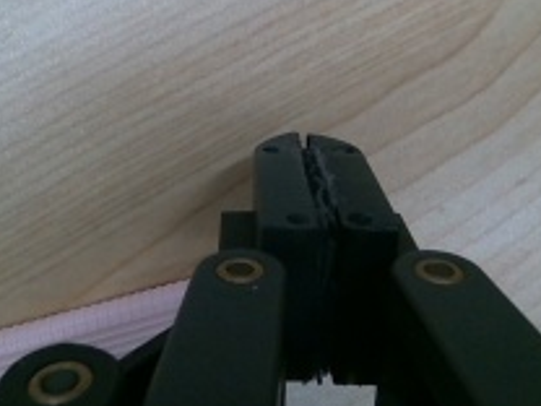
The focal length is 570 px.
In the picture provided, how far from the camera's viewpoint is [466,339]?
62 millimetres

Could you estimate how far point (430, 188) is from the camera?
11.9cm

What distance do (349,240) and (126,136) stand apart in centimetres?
4.9

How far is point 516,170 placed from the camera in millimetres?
123

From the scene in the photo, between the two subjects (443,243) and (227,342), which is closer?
(227,342)

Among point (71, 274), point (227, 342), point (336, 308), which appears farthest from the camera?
point (71, 274)

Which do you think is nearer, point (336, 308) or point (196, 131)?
point (336, 308)

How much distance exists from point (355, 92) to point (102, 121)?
0.05m

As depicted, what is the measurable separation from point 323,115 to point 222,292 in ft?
0.18

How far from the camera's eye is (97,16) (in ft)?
0.33

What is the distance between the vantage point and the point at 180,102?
10.5 cm

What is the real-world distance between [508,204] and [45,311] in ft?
0.32

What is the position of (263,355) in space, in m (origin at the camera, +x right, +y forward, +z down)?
(-0.001, 0.059, 0.016)

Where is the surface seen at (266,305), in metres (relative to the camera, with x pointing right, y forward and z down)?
(-0.001, 0.067, 0.012)

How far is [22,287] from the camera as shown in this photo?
10.4cm

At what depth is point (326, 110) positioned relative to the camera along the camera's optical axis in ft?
0.36

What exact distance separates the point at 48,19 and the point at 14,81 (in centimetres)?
1.3

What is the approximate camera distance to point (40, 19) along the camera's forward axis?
0.10 meters

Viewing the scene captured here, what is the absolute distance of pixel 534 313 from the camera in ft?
0.42

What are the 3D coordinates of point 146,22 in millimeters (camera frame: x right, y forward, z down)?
(-23, 101, -33)

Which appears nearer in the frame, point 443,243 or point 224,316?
point 224,316

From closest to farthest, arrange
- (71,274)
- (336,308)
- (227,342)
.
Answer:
(227,342) < (336,308) < (71,274)
